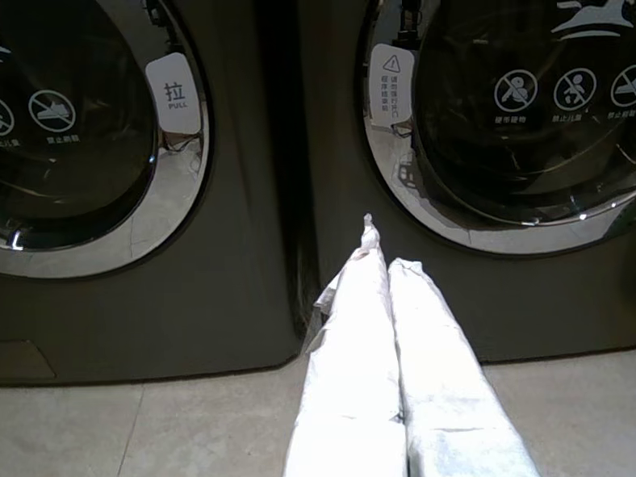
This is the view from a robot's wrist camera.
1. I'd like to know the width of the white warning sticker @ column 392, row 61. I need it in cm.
My estimate is 5.1 cm.
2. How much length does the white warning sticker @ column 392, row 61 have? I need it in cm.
It comes to about 9.6 cm.
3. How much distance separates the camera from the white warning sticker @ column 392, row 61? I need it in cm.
Around 63.1 cm.
